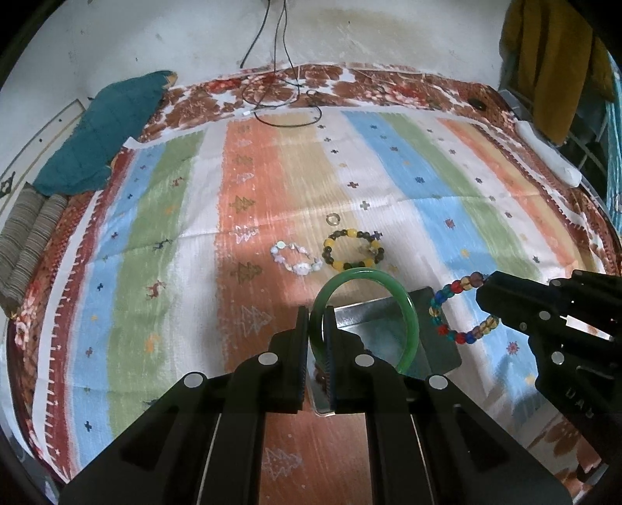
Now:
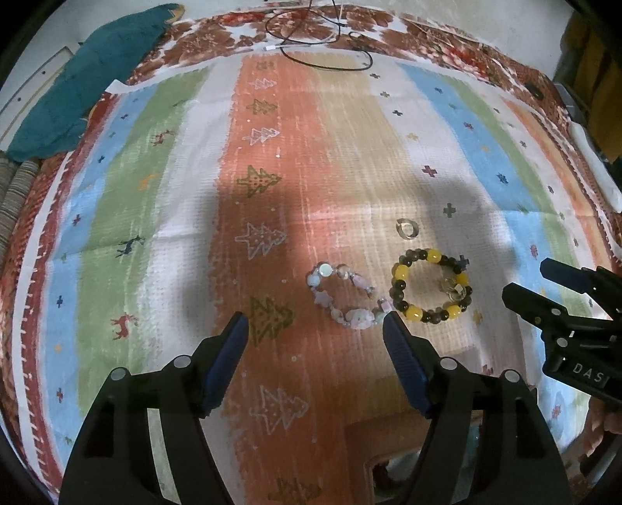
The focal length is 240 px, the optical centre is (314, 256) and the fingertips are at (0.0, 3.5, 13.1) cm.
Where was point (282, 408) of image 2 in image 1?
[254, 318]
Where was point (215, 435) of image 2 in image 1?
[211, 340]
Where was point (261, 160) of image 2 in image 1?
[243, 192]
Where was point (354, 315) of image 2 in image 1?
[298, 267]
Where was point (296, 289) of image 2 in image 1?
[264, 256]
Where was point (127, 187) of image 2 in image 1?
[156, 213]
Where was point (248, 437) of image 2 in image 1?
[232, 340]
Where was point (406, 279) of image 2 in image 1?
[332, 246]
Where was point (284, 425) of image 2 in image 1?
[255, 330]
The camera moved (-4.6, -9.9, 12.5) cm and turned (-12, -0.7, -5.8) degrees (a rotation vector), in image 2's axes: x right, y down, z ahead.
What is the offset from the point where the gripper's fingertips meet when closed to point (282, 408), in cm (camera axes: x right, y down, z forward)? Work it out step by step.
In image 1: (254, 318)
Lens distortion: too large to triangulate
Depth by eye ≈ 14.6 cm
Right of the camera ≈ -2.3 cm
Down from the camera ≈ 11.0 cm
From the fingertips = (right, down, depth) − fingertips = (-2.3, 11.0, 14.6) − (0.0, 3.5, 13.1) = (-2.3, 7.5, 1.5) cm
Is that point where the fingertips would close? no
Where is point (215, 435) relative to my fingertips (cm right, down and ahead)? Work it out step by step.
In image 1: (211, 340)
Lens distortion: too large to triangulate
Depth by eye ≈ 13.2 cm
Right of the camera ≈ -7.6 cm
Down from the camera ≈ 13.6 cm
From the fingertips = (right, down, depth) − fingertips = (-7.6, 13.6, 13.2) − (0.0, 3.5, 13.1) = (-7.6, 10.1, 0.1) cm
Is that point where the fingertips would close? no
